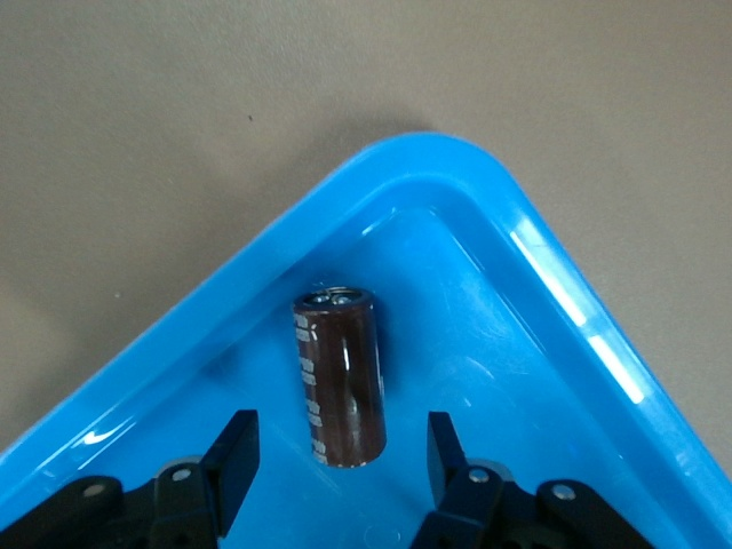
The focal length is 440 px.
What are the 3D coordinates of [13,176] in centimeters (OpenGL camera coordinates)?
(-13.7, 3.9, -16.9)

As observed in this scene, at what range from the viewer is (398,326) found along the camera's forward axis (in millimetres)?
178

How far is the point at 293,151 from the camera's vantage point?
16.5 cm

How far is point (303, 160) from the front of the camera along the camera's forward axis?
6.51 inches

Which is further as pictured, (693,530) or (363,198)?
(693,530)

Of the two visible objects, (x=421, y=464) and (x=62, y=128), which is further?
(x=421, y=464)

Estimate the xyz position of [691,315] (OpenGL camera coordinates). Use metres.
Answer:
(0.130, -0.014, -0.177)

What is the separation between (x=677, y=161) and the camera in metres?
0.16

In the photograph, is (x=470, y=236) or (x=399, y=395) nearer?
(x=470, y=236)

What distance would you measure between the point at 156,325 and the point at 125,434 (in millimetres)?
73

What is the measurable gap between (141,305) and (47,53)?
3.83 inches

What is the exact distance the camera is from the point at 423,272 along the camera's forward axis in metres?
0.17

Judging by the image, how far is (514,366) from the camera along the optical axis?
181 millimetres

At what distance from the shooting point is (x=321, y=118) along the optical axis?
0.16 m

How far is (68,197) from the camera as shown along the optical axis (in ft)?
0.56

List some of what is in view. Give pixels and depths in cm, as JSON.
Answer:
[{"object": "dark brown capacitor", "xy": [339, 379], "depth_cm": 15.2}, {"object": "tray", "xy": [422, 153], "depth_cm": 13.2}]

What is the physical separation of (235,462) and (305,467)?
2.76 inches
